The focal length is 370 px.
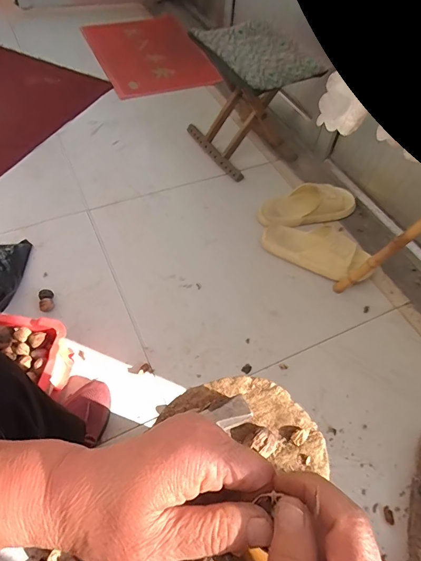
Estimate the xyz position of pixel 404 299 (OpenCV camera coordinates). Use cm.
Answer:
(49.3, 4.7, 93.5)

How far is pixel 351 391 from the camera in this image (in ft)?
2.568

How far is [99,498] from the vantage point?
176 millimetres

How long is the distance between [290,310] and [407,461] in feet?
1.223

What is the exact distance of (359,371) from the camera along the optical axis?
2.656 feet

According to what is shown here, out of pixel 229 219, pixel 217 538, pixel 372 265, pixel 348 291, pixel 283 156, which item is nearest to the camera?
pixel 217 538

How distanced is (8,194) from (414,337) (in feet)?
3.677

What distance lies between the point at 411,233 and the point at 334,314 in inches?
10.49

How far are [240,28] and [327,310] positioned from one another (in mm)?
848

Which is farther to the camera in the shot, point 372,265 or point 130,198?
point 130,198

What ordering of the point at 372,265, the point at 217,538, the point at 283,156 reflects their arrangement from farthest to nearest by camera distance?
the point at 283,156, the point at 372,265, the point at 217,538

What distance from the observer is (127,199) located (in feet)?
3.482

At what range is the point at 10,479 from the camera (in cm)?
18.9

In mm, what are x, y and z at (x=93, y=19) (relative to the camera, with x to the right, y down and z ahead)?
(-519, -1153, 1629)

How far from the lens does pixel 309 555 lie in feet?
0.533

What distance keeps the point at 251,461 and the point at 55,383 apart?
622 mm

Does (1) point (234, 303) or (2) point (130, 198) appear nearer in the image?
(1) point (234, 303)

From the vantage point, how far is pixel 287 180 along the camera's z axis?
1.104 m

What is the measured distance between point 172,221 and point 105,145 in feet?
1.324

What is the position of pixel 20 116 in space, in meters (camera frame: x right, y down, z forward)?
(-0.640, -0.552, 1.238)

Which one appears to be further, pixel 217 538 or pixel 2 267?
pixel 2 267

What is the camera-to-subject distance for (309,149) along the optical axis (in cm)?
119.7

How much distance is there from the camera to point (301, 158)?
1220mm
